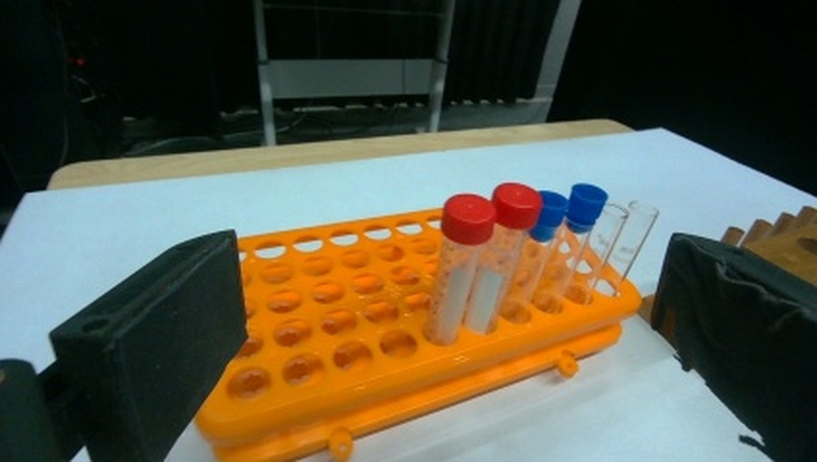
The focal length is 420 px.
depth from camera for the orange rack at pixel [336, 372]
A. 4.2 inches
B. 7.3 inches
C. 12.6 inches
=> B
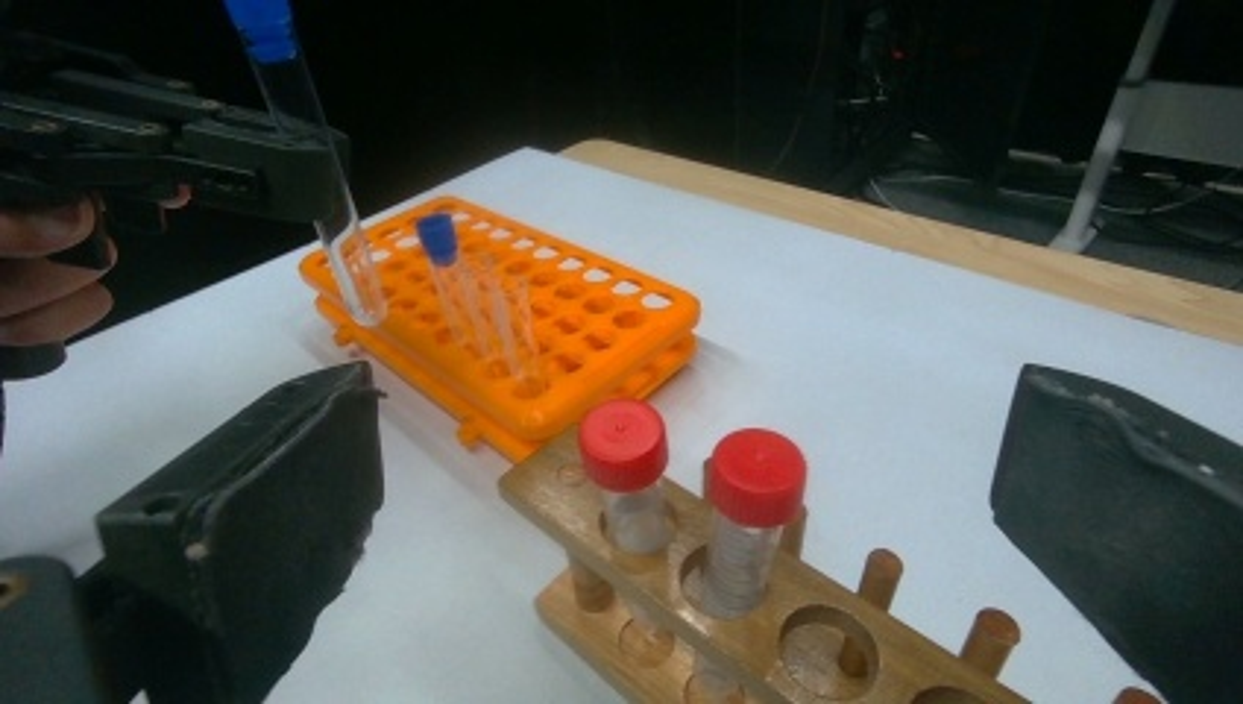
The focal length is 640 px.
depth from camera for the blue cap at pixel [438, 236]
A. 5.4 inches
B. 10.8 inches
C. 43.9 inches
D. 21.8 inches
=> B
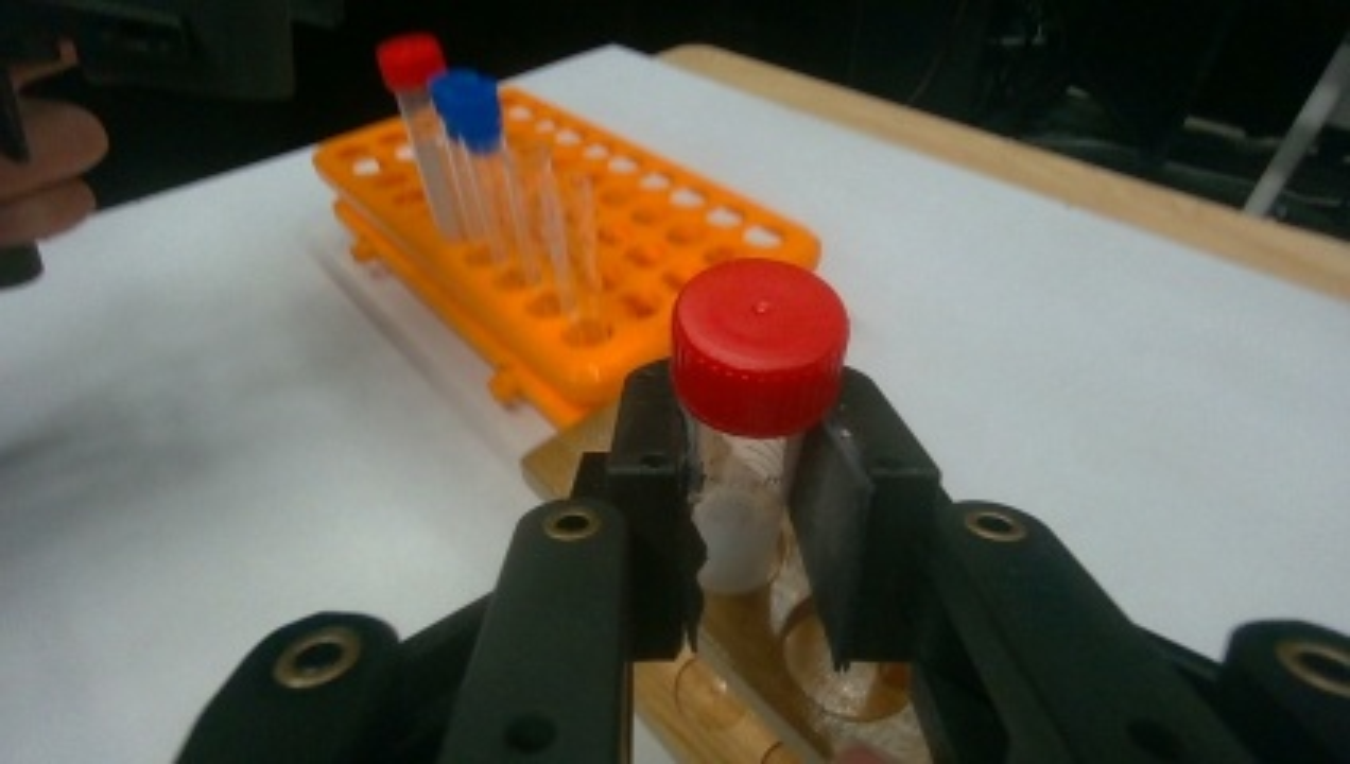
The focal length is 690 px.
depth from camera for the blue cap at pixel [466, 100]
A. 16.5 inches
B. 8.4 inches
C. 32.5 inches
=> B
